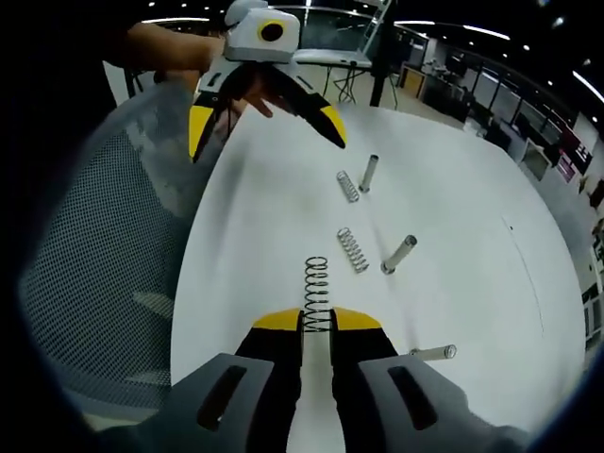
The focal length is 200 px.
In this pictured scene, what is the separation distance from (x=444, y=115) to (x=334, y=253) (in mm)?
4990

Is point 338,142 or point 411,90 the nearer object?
point 338,142

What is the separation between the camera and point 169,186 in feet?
0.712

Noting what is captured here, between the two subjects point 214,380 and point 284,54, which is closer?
point 214,380

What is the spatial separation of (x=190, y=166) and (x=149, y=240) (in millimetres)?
133

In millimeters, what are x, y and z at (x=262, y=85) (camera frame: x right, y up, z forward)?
(-55, 162, 190)

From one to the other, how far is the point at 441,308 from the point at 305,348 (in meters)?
0.156

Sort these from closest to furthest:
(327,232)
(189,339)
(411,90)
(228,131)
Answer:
(189,339), (327,232), (228,131), (411,90)

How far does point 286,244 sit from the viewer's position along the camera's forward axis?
0.712 ft

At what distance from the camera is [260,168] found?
0.974ft

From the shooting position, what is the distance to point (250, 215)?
238 mm

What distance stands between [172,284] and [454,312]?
33.8cm

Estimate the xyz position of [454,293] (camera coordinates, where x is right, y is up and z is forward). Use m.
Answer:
(0.177, -0.087, 0.187)

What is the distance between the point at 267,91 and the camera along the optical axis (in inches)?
7.76

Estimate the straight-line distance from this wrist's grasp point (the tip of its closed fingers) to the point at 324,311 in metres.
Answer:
0.052

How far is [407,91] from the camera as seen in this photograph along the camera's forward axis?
371.0 centimetres

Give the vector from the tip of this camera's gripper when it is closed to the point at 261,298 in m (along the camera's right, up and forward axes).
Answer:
(-0.050, -0.010, 0.052)

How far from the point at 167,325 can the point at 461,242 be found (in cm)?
40.7

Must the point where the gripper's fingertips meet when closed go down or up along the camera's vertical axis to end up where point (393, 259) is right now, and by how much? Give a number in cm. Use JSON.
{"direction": "up", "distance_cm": 2.5}

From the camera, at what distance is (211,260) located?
19.5cm

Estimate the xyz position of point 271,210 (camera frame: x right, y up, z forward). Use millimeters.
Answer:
(-48, 15, 245)

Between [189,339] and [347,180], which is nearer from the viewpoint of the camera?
[189,339]

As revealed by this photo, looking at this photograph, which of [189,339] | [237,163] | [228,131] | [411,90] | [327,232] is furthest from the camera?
[411,90]

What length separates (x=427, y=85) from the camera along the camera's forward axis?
3.186 m

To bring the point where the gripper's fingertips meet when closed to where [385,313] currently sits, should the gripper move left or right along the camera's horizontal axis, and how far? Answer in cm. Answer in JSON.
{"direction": "right", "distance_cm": 7.1}

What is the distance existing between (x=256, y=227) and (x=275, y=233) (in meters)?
0.024

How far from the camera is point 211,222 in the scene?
22.7 cm
